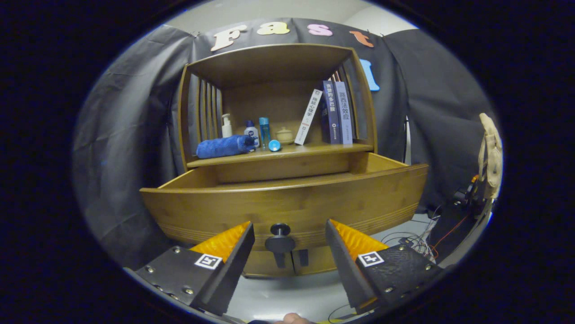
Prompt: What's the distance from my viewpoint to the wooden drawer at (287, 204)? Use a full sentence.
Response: Along the camera's viewing axis, the wooden drawer at (287, 204) is 168 mm out.

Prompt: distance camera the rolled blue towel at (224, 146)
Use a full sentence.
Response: The photo places the rolled blue towel at (224, 146) at a depth of 391 mm.

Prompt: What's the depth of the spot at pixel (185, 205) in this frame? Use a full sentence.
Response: The spot at pixel (185, 205) has a depth from the camera of 166 mm.

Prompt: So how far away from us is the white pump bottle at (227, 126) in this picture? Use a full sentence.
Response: The white pump bottle at (227, 126) appears at a camera distance of 564 mm.

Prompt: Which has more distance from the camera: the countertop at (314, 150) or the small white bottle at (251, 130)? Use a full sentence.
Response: Comparing the small white bottle at (251, 130) with the countertop at (314, 150), the object at greater depth is the small white bottle.

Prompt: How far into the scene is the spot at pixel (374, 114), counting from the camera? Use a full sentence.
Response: From the lens, the spot at pixel (374, 114) is about 332 mm away.

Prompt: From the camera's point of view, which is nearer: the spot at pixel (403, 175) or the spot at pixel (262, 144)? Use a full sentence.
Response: Between the spot at pixel (403, 175) and the spot at pixel (262, 144), the one closer to the camera is the spot at pixel (403, 175).

